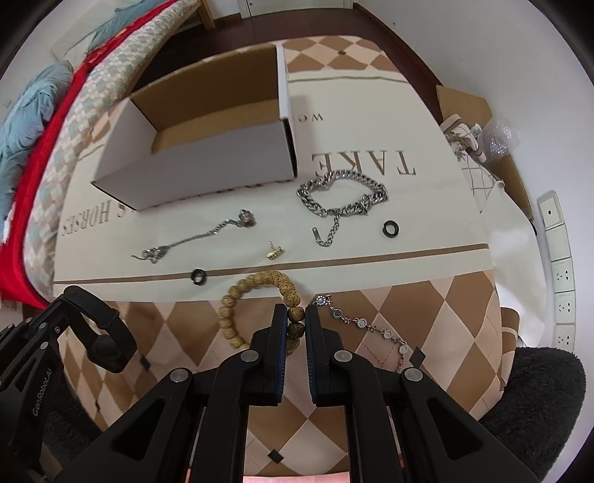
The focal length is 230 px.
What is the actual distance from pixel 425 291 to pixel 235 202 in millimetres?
176

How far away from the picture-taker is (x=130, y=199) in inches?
7.00

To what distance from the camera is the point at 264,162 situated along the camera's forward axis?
0.535 ft

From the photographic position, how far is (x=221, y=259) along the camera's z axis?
0.594 ft

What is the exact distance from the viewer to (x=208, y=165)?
15.7 cm

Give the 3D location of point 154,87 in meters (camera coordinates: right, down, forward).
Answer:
(-0.154, -0.181, 0.165)

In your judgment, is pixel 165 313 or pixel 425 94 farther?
pixel 425 94

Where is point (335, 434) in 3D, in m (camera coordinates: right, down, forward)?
(0.032, 0.148, 0.141)

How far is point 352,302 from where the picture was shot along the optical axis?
164 mm

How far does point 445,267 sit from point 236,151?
0.615ft

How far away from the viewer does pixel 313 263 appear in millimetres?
174

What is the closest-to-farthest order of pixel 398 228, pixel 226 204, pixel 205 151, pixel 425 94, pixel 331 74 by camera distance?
pixel 205 151
pixel 398 228
pixel 226 204
pixel 331 74
pixel 425 94

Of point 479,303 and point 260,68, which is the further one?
point 260,68

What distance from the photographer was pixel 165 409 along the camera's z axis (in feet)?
0.147

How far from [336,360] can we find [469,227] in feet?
0.608

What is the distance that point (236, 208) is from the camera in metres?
0.190

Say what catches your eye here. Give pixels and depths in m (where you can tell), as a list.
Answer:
- wooden bead bracelet (256, 282)
- tablecloth (408, 208): 0.176 m
- silver disc bracelet (368, 325)
- small gold earring (274, 253): 0.176 m
- heavy silver link bracelet (342, 197)
- open white cardboard box (208, 149): 0.139 m

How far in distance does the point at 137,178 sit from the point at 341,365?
19.7 cm
